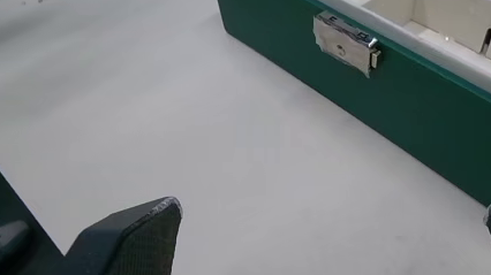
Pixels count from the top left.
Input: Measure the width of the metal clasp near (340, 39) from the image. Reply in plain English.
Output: About 0.7 inches.
